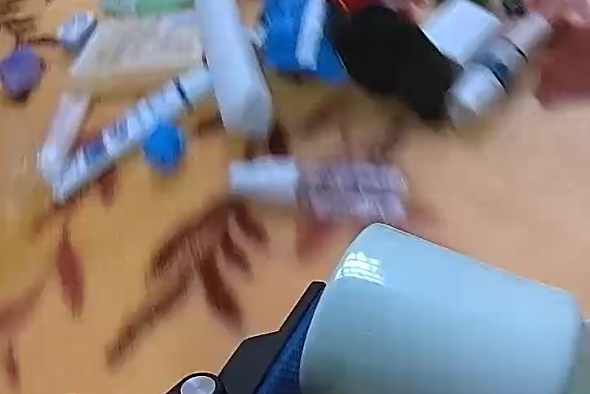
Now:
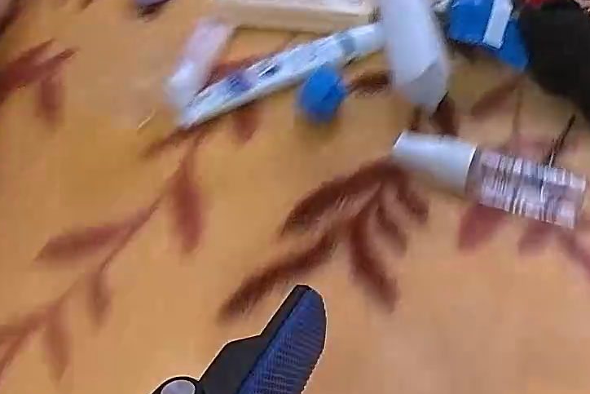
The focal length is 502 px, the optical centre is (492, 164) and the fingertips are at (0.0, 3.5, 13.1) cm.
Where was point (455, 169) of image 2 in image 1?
[285, 189]
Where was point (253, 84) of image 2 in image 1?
[109, 147]
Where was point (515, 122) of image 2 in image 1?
[343, 132]
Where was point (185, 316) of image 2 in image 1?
[81, 370]
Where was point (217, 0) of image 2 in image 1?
[73, 75]
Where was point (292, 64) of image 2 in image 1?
[138, 122]
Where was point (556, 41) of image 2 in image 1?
[368, 46]
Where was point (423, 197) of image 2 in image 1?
[261, 221]
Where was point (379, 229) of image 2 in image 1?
[227, 259]
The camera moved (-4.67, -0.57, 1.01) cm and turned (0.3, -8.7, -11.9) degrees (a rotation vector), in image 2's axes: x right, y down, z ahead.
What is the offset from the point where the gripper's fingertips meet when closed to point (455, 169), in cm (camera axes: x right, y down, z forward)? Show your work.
In image 1: (285, 189)
Lens distortion: too large to triangulate
Depth by eye: about 22.2 cm
Right of the camera = (x - centre x) * depth / focal length = (455 - 492) * 22.2 / 502 = -1.6 cm
Down from the camera = (y - centre y) * depth / focal length = (169 - 164) * 22.2 / 502 = 0.2 cm
Offset = (right, down, depth) - fingertips = (-1.6, 0.2, 22.2) - (0.0, 3.5, 13.1) = (-1.6, -3.3, 9.1) cm
If I closed now, would that point be between the fingertips? no
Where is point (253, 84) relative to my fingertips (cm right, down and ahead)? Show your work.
In image 1: (109, 147)
Lens distortion: too large to triangulate
Depth by eye: about 23.3 cm
Right of the camera: about -12.2 cm
Down from the camera: about -4.1 cm
Offset = (right, down, depth) - fingertips = (-12.2, -4.1, 23.3) - (0.0, 3.5, 13.1) = (-12.2, -7.6, 10.2) cm
If I closed now, would that point be between the fingertips? no
